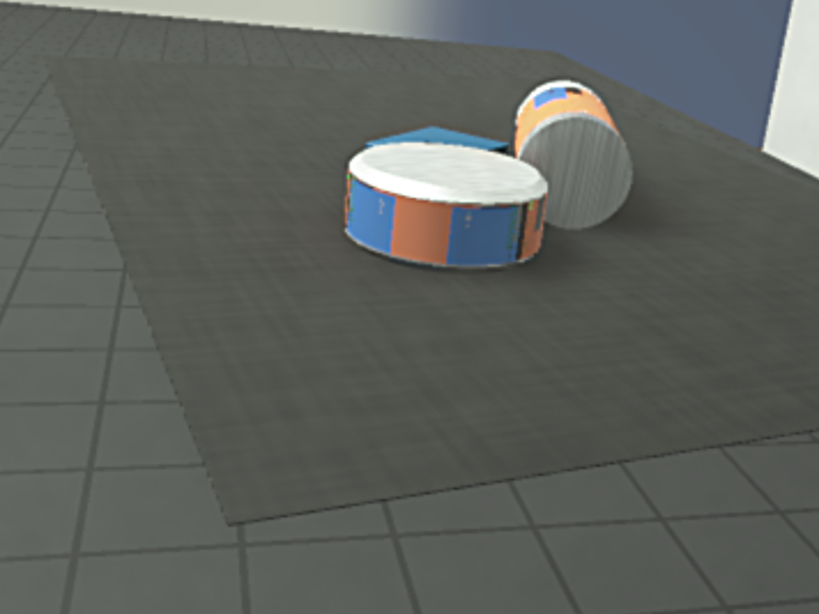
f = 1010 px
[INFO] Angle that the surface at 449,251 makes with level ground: 90 deg
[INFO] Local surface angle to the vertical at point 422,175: 88 deg
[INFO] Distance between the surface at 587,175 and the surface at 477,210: 10 centimeters
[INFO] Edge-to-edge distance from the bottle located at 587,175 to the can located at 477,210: 1 centimeter
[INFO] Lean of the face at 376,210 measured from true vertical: 0 deg
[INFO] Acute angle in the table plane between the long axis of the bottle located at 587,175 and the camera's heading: 3 deg
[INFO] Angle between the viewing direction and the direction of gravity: 68 deg
